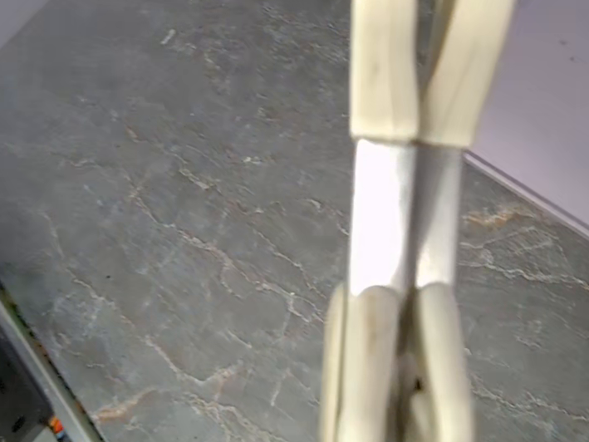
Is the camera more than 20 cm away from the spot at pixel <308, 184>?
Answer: yes
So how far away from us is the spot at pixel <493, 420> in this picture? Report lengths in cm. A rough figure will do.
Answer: 29
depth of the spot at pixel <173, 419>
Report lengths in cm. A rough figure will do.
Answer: 37
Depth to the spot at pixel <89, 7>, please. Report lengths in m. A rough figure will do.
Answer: 0.59
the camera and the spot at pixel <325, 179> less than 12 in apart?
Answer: no
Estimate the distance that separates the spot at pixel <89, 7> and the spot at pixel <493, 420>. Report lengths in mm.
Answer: 515
